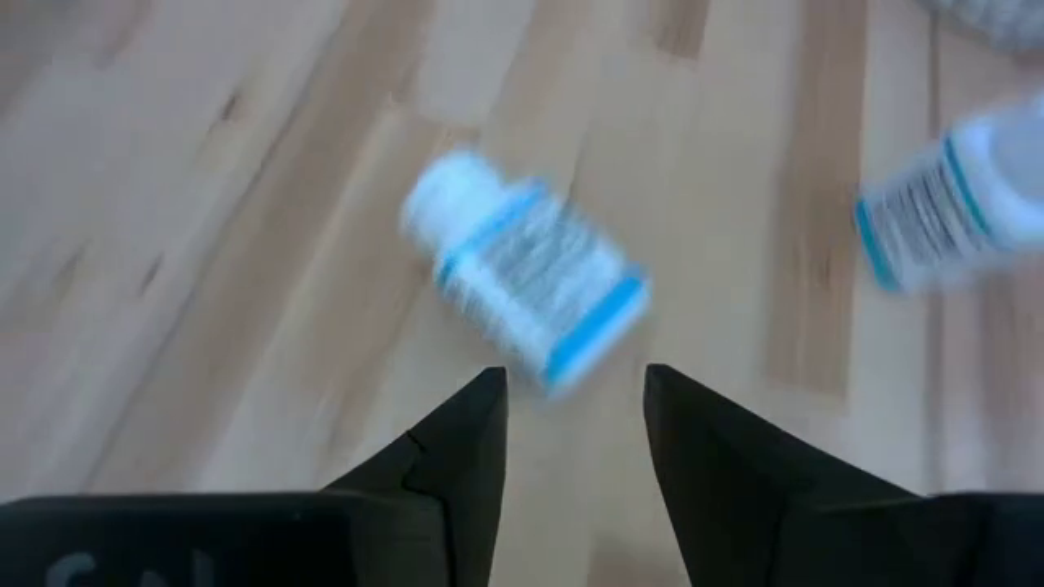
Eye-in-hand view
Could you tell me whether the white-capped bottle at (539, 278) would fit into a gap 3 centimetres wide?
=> nope
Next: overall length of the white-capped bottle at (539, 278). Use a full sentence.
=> Based on the photo, the length of the white-capped bottle at (539, 278) is estimated at 8.4 centimetres.
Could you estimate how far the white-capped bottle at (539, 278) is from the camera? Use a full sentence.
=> The depth of the white-capped bottle at (539, 278) is 17.1 centimetres.
